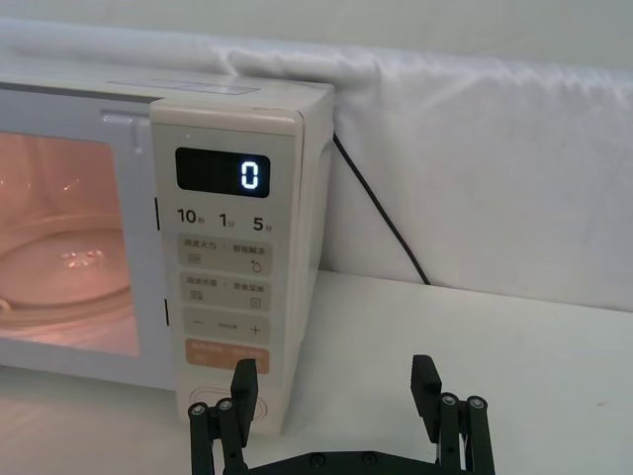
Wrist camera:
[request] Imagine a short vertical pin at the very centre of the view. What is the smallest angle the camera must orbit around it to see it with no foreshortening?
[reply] roughly 25°
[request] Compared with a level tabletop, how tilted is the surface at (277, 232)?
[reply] roughly 90°
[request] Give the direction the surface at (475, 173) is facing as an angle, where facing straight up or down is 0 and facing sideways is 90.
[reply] roughly 87°
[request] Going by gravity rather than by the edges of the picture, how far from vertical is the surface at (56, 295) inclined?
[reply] roughly 89°
